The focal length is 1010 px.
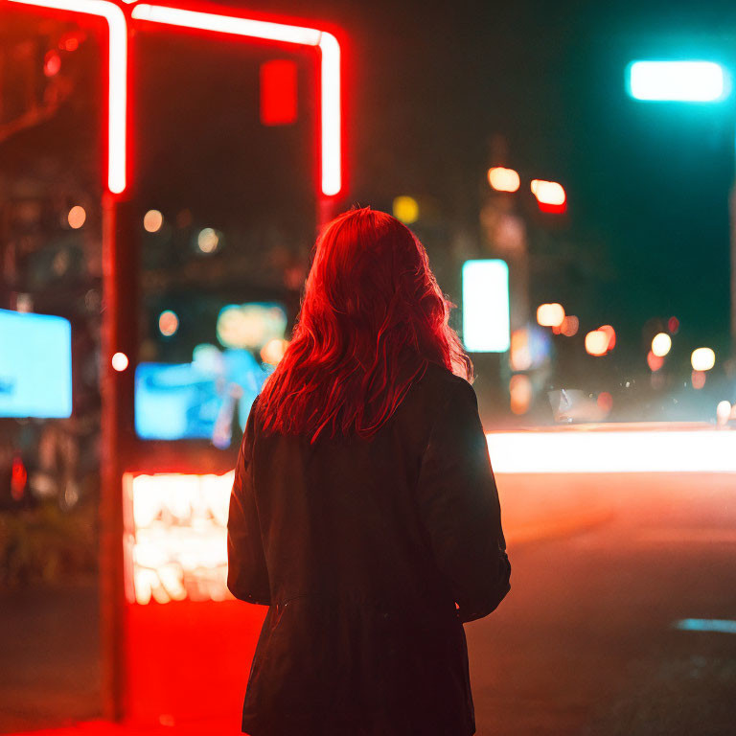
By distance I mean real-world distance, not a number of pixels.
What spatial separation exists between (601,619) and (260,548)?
5725mm

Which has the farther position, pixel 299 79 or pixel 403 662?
pixel 299 79

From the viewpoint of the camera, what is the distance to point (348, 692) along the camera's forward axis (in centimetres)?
213

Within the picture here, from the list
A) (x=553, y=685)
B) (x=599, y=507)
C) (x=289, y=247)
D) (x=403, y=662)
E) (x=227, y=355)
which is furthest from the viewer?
(x=289, y=247)

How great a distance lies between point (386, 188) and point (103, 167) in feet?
52.0

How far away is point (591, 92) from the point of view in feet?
40.3

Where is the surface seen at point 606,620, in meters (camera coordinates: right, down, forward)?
(1.75, 1.86, 7.47)

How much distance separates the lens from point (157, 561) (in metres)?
4.75

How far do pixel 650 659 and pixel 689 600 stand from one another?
6.18 feet

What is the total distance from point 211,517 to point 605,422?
2.38 m

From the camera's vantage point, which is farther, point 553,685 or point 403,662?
point 553,685

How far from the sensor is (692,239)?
1280 cm

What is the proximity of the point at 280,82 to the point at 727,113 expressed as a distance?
11.1 feet

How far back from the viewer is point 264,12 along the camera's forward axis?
474 centimetres

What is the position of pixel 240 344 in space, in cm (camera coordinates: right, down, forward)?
(-410, -75, 3247)

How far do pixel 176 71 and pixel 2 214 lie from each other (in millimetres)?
4170

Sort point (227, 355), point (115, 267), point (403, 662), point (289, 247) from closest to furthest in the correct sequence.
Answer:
point (403, 662) → point (115, 267) → point (227, 355) → point (289, 247)

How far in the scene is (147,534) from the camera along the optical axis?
474cm

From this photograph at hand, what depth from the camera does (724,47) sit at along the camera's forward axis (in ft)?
23.8

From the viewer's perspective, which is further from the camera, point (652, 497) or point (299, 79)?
point (652, 497)

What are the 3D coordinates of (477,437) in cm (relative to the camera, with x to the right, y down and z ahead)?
(23, 15, 213)

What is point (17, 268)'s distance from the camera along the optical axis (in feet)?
45.2

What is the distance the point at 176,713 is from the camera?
5125mm
